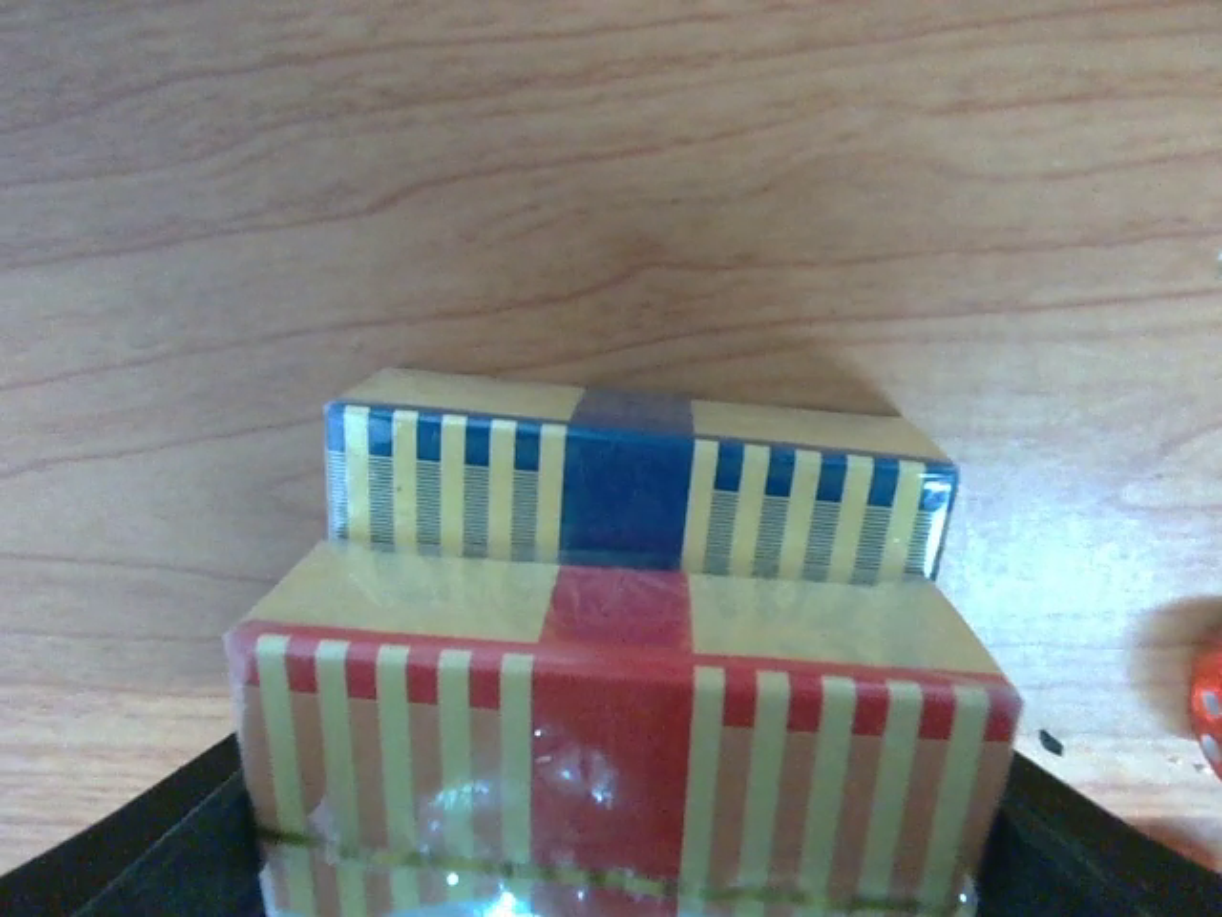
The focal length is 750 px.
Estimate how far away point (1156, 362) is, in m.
0.087
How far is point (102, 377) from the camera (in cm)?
9.9
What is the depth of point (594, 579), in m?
0.076
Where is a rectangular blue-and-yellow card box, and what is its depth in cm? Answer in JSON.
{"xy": [464, 467], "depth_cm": 7.7}
